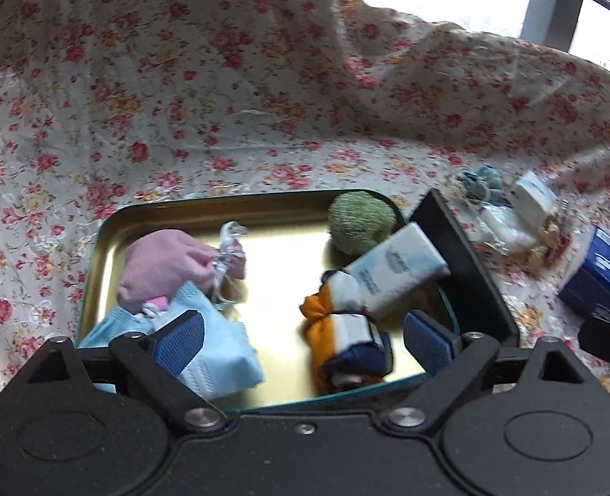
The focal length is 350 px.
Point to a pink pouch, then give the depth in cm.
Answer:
(164, 268), 24.6 cm

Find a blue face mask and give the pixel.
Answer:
[219,357]

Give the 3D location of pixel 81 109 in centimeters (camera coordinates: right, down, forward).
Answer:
(-28.2, -17.0, 34.4)

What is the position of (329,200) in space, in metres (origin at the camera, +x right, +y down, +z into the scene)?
(0.025, -0.049, 0.356)

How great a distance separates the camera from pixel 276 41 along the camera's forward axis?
41.1cm

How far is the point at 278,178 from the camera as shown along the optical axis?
1.376ft

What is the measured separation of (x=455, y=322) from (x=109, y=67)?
474 millimetres

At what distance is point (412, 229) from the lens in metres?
0.284

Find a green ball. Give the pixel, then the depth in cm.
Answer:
(361, 222), 30.5 cm

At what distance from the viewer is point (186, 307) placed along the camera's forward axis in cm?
22.7

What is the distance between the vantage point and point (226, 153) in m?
0.436

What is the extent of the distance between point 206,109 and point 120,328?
0.306 metres

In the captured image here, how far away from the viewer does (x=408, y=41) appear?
0.432 metres

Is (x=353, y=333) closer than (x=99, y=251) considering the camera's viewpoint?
Yes

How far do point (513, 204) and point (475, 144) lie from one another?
0.598 ft

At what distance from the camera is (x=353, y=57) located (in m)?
0.443

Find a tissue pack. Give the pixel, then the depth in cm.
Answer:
(396, 273), 27.5 cm

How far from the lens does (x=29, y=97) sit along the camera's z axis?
0.305 meters

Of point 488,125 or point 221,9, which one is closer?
point 221,9

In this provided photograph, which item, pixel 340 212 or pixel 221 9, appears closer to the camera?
pixel 340 212

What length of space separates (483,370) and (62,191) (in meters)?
0.431

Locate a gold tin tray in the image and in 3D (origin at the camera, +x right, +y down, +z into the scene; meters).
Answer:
[285, 229], at (-0.020, -0.019, 0.353)
